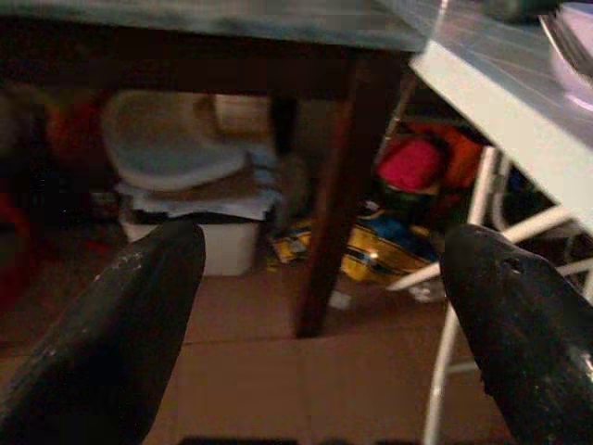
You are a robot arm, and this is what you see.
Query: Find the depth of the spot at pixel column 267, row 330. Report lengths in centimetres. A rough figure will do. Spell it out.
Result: Ninety centimetres
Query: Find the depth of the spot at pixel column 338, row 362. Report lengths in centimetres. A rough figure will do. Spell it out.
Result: Eighty-seven centimetres
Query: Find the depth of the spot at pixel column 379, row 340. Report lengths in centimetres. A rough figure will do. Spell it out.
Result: Ninety-three centimetres
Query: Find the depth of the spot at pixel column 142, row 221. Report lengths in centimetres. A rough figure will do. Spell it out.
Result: Eighty-two centimetres
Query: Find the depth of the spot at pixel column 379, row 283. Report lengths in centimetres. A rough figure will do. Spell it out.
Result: Ninety-one centimetres
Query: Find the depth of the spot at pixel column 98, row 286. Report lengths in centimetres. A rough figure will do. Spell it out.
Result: Seven centimetres
